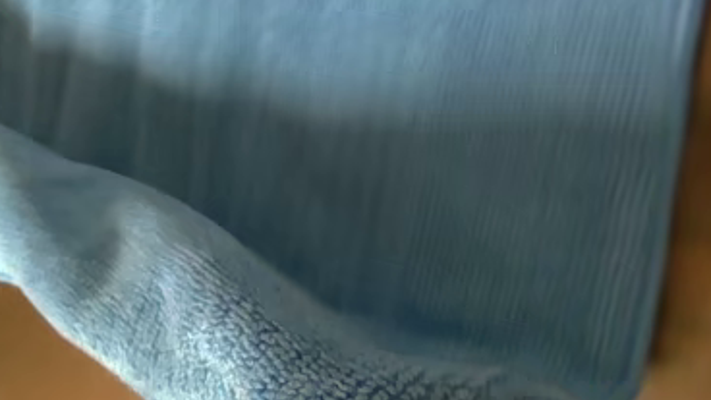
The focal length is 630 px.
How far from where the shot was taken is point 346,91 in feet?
0.616

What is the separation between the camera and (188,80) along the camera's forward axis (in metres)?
0.217

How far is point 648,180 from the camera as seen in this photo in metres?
0.152

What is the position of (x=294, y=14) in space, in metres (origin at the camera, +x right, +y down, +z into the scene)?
(-0.020, -0.058, 0.199)

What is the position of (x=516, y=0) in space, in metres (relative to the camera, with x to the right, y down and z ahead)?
(0.040, -0.050, 0.168)

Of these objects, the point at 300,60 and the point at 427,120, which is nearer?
the point at 427,120

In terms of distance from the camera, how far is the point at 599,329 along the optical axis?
0.500 feet

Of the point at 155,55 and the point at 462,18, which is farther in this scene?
the point at 155,55

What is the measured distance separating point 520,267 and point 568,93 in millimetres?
44

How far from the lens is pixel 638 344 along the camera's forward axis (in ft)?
0.492

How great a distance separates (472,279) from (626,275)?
35mm

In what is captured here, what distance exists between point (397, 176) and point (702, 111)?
72mm

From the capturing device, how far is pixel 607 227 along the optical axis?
15.4cm

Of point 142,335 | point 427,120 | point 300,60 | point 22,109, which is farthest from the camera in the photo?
point 22,109

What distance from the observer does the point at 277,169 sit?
0.645ft

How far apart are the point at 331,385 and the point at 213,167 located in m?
0.137

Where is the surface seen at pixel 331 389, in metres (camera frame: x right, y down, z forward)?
(-0.003, 0.026, 0.085)

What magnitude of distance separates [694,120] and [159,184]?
161 mm

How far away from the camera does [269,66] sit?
0.202m

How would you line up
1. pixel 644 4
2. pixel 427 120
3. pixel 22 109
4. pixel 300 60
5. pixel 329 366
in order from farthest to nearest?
1. pixel 22 109
2. pixel 300 60
3. pixel 427 120
4. pixel 644 4
5. pixel 329 366

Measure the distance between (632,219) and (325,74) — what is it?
9.3cm

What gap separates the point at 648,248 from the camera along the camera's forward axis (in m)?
0.151
